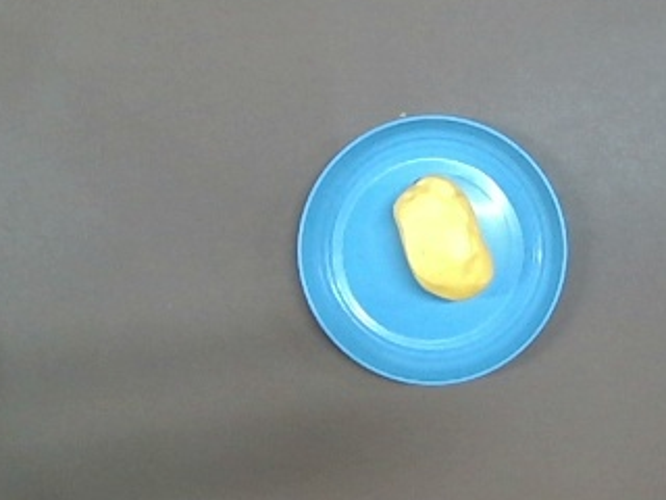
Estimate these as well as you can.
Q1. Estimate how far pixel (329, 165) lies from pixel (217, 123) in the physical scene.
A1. 9.1 centimeters

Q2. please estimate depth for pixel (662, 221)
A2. 58.2 centimeters

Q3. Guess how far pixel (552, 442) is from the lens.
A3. 60.0 centimeters

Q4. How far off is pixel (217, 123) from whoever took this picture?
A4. 62.9 centimeters

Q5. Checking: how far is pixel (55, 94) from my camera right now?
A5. 64.5 centimeters

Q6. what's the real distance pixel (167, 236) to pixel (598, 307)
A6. 33.3 centimeters

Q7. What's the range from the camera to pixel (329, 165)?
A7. 61.8 centimeters

